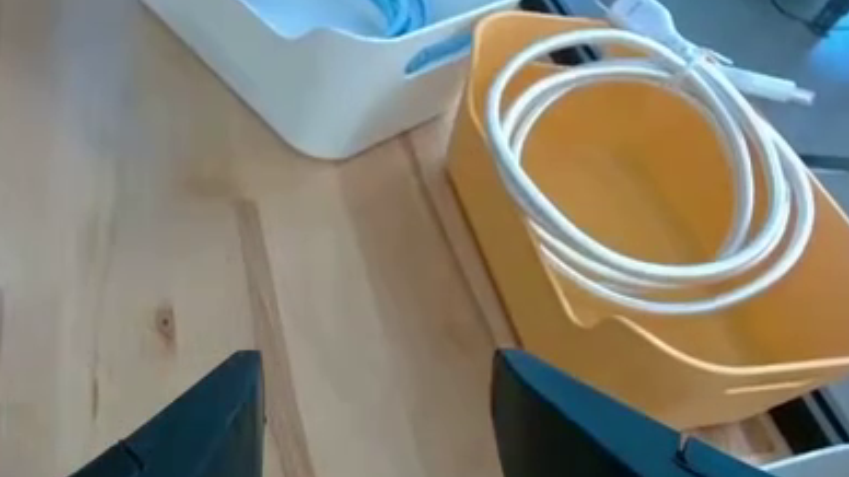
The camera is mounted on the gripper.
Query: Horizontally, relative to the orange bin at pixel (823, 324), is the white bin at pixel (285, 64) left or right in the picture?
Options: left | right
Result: left
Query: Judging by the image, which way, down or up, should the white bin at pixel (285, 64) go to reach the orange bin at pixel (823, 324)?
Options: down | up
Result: down
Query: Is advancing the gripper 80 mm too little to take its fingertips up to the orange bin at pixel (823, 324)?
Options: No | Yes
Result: Yes
